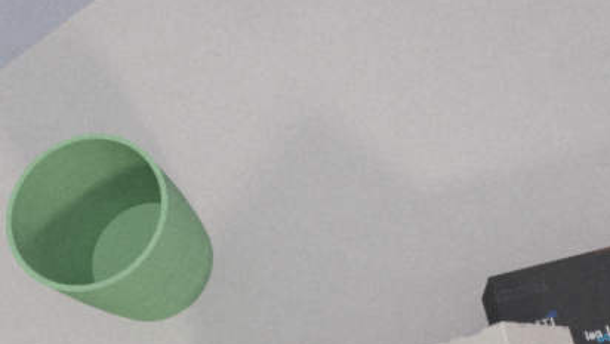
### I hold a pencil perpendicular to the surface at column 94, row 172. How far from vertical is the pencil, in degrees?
89

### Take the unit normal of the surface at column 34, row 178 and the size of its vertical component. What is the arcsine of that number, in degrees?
1

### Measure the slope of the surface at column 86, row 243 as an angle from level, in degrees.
86

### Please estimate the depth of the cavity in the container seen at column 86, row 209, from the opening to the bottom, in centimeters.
5.5

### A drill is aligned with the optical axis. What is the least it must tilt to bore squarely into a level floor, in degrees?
23

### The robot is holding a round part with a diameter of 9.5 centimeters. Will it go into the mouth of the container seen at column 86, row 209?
no

